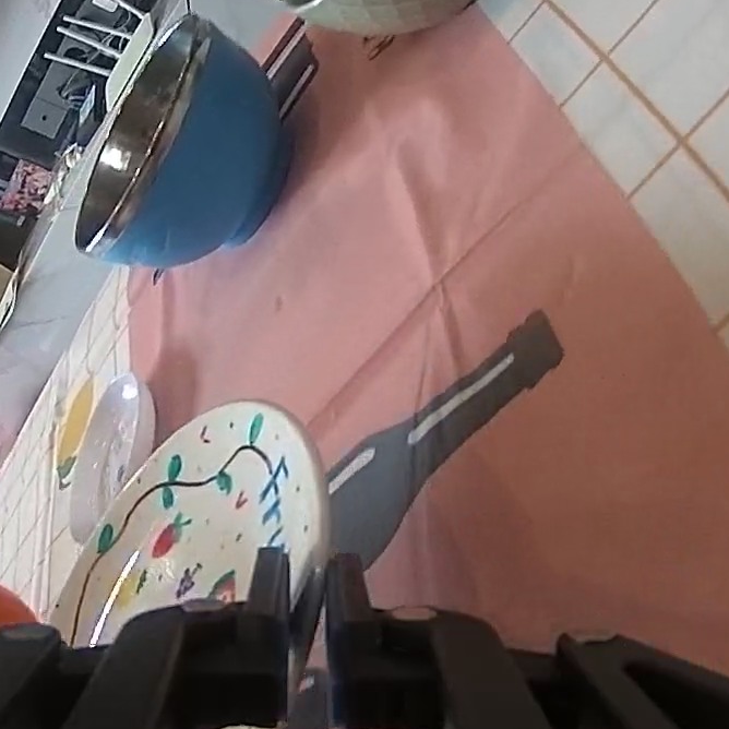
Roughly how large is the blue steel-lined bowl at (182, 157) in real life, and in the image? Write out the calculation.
Physical span ~ 10.8 cm
Opposite edges: (125, 265), (252, 56)
Span in the image = sqrt((252 - 125)**2 + (265 - 56)**2) = 245 px
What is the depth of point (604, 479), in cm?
16.6
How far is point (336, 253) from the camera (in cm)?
30.1
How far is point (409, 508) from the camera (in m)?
0.22
